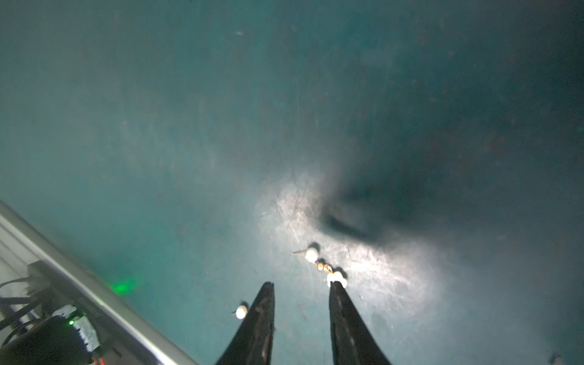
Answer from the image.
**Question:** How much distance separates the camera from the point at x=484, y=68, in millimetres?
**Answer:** Roughly 90 millimetres.

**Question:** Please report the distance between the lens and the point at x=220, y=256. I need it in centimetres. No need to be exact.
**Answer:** It's roughly 16 centimetres from the lens.

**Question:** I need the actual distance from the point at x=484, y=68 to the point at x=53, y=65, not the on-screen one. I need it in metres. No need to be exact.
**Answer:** Close to 0.31 metres.

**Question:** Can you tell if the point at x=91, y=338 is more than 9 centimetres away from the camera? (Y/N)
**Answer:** Y

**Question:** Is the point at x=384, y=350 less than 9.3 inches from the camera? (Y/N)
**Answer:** Y

